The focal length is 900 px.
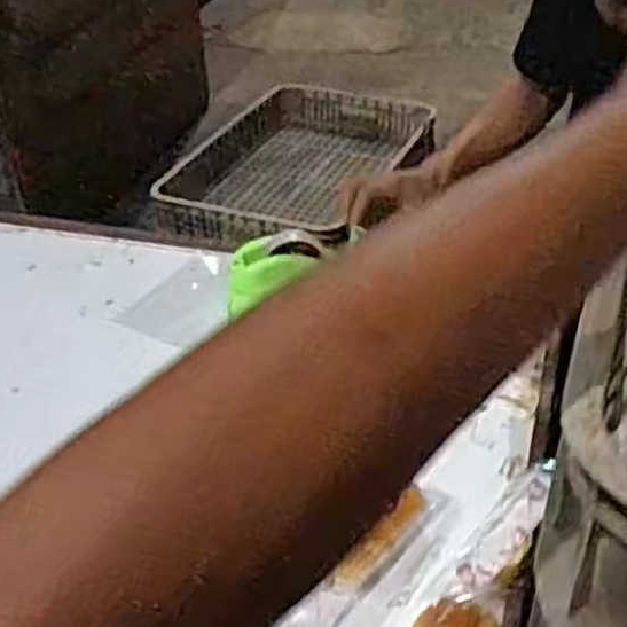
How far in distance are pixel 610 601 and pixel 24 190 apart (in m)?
1.782

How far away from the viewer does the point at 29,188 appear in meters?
1.931

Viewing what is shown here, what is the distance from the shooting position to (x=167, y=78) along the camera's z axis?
2.162 m

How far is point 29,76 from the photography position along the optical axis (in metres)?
1.848

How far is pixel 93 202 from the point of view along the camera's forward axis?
2.062m

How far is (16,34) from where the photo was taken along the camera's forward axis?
176.9cm

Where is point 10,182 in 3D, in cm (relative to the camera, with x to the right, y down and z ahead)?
(-59.7, -25.8, 185.0)

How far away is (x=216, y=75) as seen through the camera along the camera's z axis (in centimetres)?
245.9

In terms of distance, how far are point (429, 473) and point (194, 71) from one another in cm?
157.0

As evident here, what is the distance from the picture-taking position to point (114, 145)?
6.773ft

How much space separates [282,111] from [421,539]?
1.317 m

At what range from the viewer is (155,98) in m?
2.148

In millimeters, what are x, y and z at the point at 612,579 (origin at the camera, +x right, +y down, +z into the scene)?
(111, 98, 322)

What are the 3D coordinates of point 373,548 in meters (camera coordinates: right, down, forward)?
(0.059, 0.226, 0.856)

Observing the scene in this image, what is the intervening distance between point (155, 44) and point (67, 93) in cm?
28.2

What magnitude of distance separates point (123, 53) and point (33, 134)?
0.277m

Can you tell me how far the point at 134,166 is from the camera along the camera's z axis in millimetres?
2131

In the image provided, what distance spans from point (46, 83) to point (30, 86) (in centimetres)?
4.1
